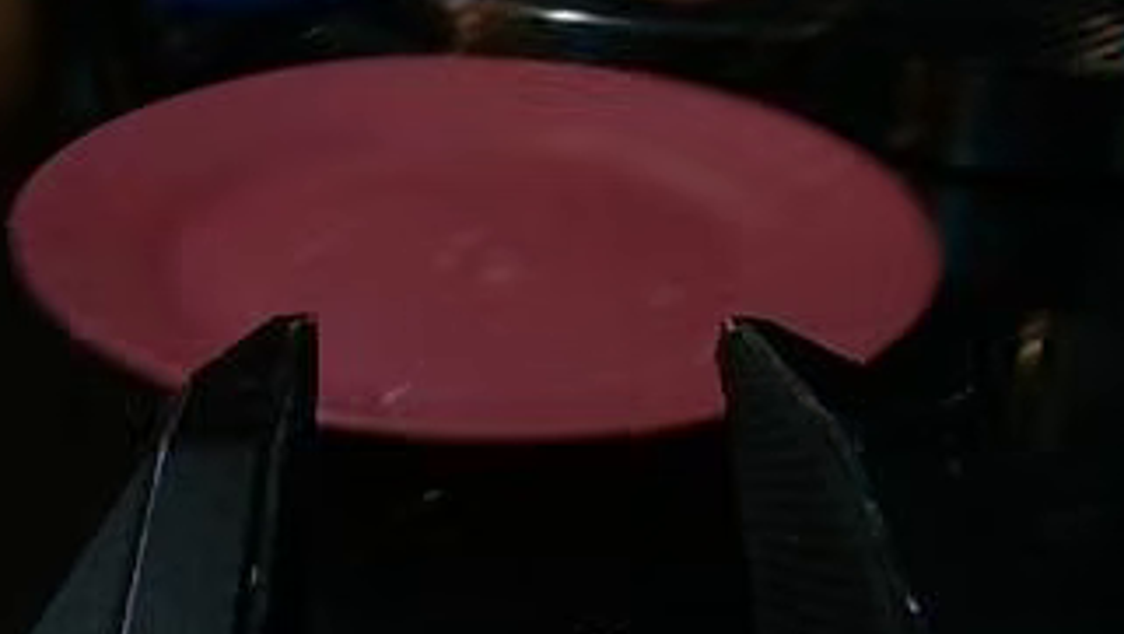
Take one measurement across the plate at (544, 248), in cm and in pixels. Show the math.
Real span ≈ 20.3 cm
Edge pixels: (15, 248), (940, 248)
Span in the image = 940 - 15 = 925 px
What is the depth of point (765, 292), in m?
0.32
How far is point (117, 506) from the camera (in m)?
0.08
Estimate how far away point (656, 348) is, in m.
0.30
